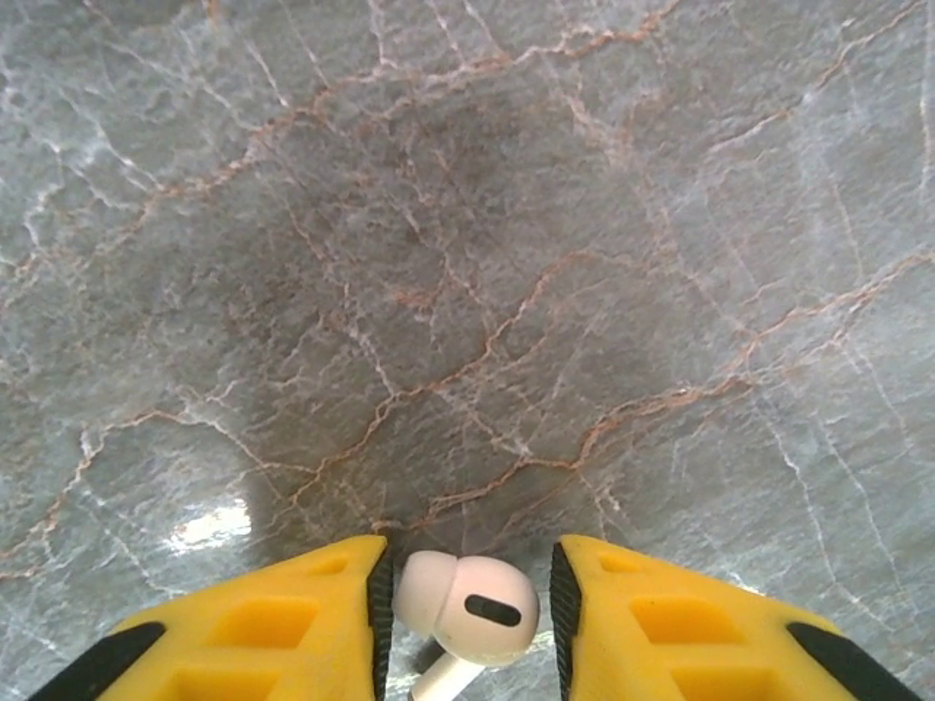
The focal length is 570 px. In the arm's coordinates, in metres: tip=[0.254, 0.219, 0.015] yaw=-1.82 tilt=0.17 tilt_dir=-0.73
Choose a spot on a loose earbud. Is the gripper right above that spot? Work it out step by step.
Loose earbud: at (468, 602)
Where the gripper would land: (475, 560)
Error right in the image ≈ -0.002 m
Error up in the image ≈ 0.000 m
Image right, in the arm's axes = (cos(yaw), sin(yaw)) = (cos(-1.82), sin(-1.82)) = (-0.247, -0.969)
Image up, in the arm's axes = (-sin(yaw), cos(yaw)) = (0.969, -0.247)
Move = error right × image right + error up × image up = -0.002 × (-0.247, -0.969) + 0.000 × (0.969, -0.247) = (0.000, 0.002) m
New position = tip + move = (0.254, 0.219) + (0.000, 0.002) = (0.254, 0.221) m
Length of the move = √(0.000² + 0.002²) = 0.002 m
Lined up (within 0.02 m)? 0.002 < 0.02, so yes
